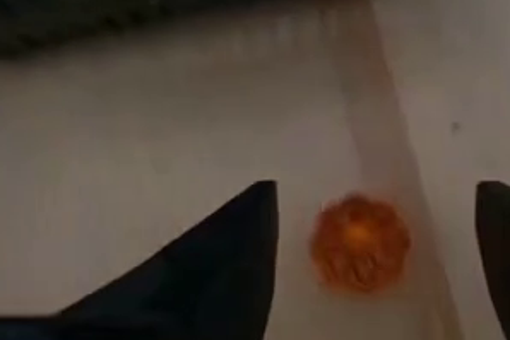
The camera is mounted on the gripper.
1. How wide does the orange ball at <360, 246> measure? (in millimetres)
23 mm.
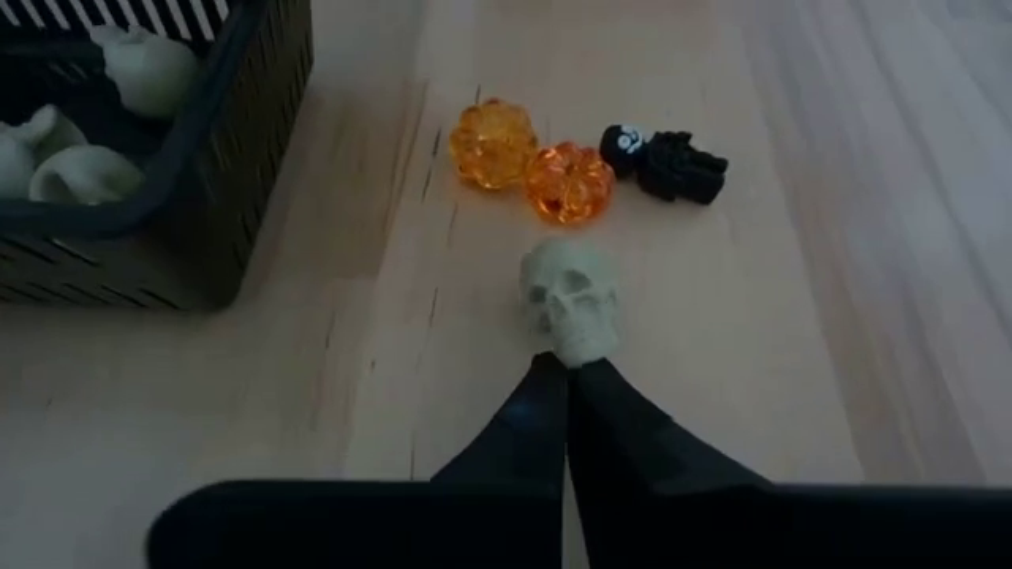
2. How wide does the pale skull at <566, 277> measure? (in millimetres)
18 mm.
